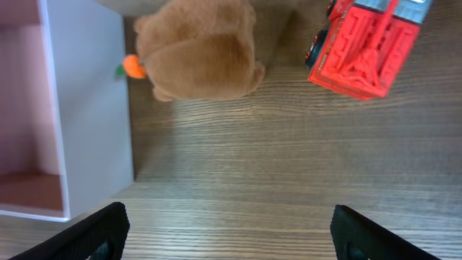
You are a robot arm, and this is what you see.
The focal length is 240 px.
Operator: To place a caption next to the red toy fire truck outside the gap between the red toy fire truck and the gripper, should it sit to the left or right of the red toy fire truck?
Robot: right
Operator: In 'from the camera, the red toy fire truck is on the ___ of the brown teddy bear', which option is incorrect, right or left?
Robot: left
